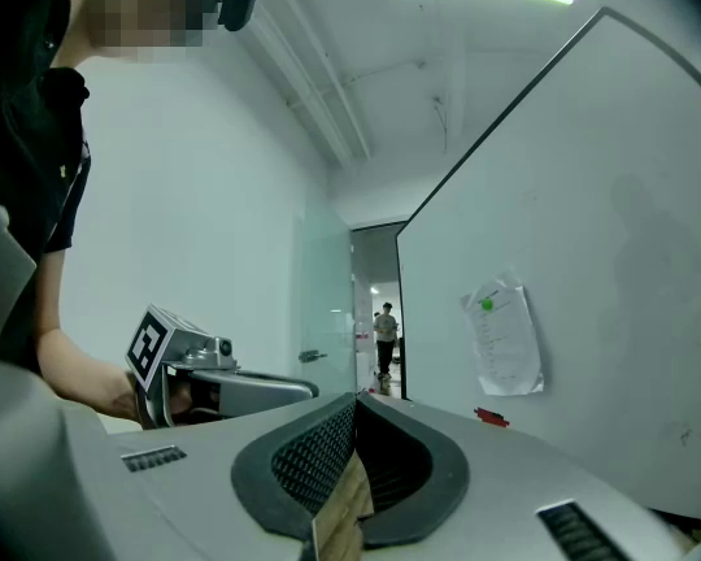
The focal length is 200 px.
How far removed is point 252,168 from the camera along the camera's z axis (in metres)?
1.322

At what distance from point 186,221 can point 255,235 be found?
48.4 cm

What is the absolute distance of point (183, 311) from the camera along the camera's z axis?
0.796 m

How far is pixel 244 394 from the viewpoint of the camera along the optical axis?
4.60 inches

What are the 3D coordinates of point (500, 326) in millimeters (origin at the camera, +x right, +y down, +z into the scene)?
(374, 112, 406)

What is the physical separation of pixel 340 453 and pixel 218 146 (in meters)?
1.633

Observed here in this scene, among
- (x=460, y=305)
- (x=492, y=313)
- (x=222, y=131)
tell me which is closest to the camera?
(x=492, y=313)

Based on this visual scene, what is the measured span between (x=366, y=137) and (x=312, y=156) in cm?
81.2

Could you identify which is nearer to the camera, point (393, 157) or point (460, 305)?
point (460, 305)

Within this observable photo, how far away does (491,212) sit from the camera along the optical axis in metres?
0.449

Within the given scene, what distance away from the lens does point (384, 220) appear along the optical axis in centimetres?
214.3

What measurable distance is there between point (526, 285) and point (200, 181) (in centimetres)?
151.7

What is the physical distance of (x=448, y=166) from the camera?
6.701 feet

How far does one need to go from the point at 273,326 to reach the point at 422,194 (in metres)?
2.035

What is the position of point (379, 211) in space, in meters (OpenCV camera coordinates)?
(0.332, -0.807, 2.196)

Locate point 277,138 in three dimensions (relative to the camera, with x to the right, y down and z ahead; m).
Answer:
(-0.714, -1.376, 1.628)

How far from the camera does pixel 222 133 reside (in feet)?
3.482

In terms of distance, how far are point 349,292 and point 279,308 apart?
82.4 centimetres

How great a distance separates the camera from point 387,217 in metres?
2.143

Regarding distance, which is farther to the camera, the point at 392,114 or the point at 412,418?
the point at 392,114

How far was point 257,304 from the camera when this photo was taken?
4.044ft

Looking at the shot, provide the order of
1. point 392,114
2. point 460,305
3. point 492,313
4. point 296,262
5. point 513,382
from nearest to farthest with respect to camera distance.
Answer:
point 513,382 < point 492,313 < point 460,305 < point 296,262 < point 392,114

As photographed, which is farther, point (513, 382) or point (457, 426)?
point (513, 382)
